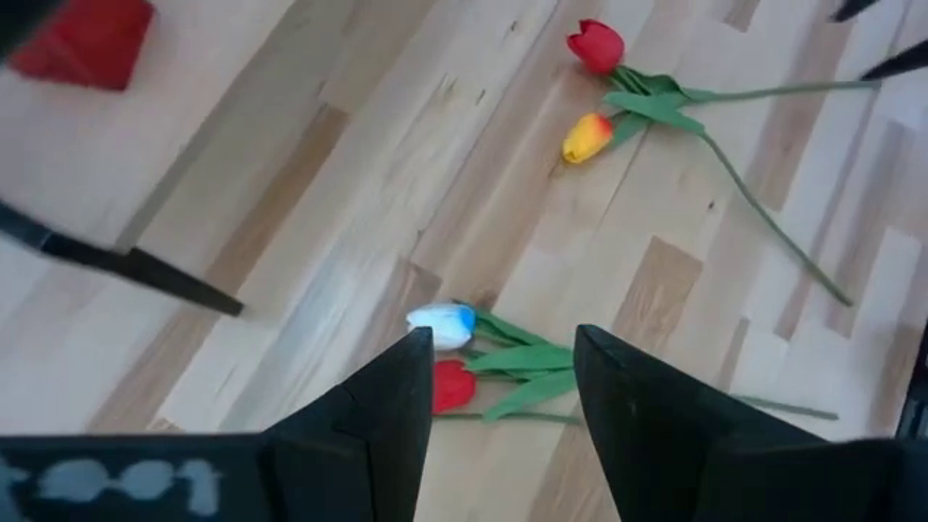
Input: In this image, how far are the gripper's fingertips from the leaf at (548, 386)?
Output: 25.0 cm
Input: Is the gripper currently to the right of the green stem at (527, 415), so that it must move left?
Output: No
Input: In your own frame, how far and which ways do you need to move to touch the red vase?
Output: 18.0 cm to the left, 7.5 cm up and 12.7 cm forward
Input: gripper cam: up or down to line up with the green stem at (527, 415)?
Output: Down
Input: how far till the fingertips are even with the green stem at (527, 415)
Output: 19.1 cm
